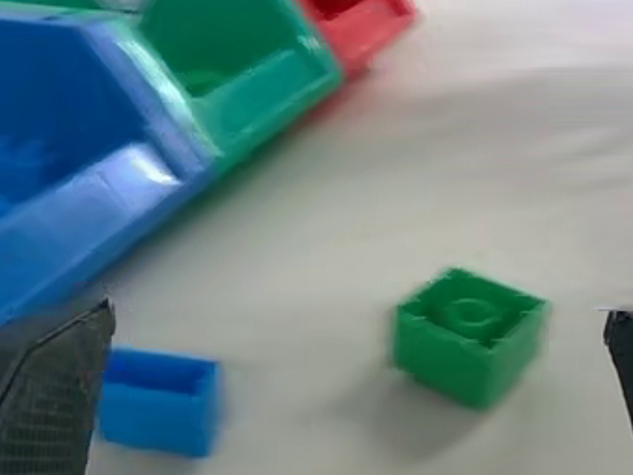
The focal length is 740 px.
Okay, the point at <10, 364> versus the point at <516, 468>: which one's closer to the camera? The point at <10, 364>
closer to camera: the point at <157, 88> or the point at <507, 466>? The point at <507, 466>
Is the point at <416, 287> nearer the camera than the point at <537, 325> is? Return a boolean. False
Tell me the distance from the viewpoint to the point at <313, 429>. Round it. 19 cm
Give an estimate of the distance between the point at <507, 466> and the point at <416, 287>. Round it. 8 cm
